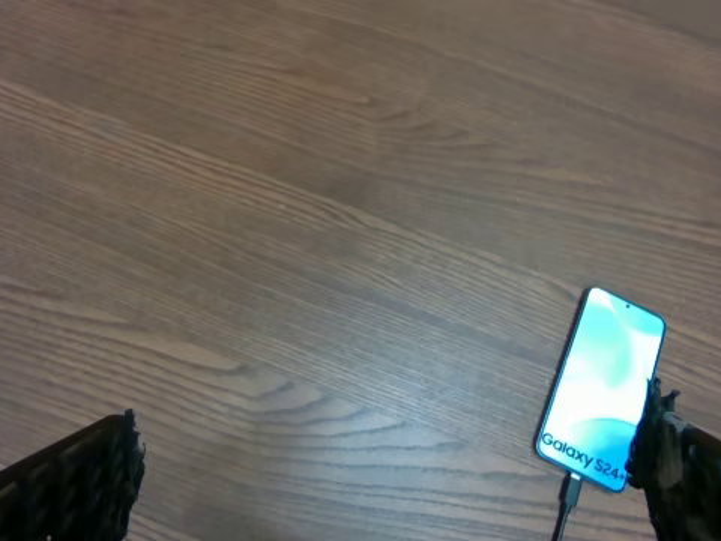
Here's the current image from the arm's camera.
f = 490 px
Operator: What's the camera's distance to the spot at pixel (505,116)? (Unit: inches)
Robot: 19.4 in
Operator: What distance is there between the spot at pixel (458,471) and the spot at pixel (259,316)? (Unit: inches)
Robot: 7.7 in
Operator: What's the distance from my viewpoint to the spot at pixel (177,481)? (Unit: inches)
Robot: 13.6 in
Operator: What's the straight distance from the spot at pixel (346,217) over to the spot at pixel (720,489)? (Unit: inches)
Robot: 14.7 in
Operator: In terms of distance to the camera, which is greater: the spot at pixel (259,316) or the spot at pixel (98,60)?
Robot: the spot at pixel (98,60)
